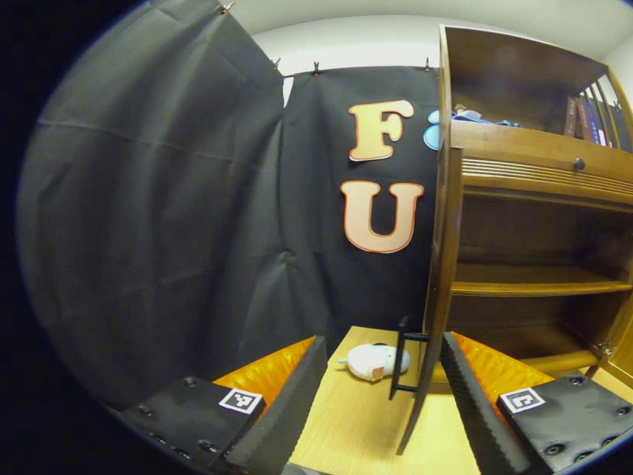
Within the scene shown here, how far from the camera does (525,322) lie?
623 millimetres

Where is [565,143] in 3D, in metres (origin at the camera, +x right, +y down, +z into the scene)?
(0.487, -0.220, 0.271)

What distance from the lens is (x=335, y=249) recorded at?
1.052 m

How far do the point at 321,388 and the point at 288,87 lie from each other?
56.43 inches

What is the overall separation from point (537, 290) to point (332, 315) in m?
0.906

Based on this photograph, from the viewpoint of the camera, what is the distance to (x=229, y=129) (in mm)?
780

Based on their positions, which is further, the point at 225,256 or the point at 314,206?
the point at 314,206

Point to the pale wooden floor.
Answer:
(353, 431)

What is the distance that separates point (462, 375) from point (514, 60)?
929 mm

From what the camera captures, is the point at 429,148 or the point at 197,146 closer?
the point at 197,146

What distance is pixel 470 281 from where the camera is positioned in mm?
464

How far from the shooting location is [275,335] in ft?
3.259

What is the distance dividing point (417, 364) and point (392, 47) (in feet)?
5.156

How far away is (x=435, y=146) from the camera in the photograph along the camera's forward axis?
82.9 cm

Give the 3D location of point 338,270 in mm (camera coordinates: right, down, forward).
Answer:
(93, 163, 1060)

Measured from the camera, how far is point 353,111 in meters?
0.964

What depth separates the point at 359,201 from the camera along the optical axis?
38.24 inches

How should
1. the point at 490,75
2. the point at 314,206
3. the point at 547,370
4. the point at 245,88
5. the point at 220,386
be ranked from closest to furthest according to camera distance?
the point at 220,386 < the point at 547,370 < the point at 490,75 < the point at 245,88 < the point at 314,206
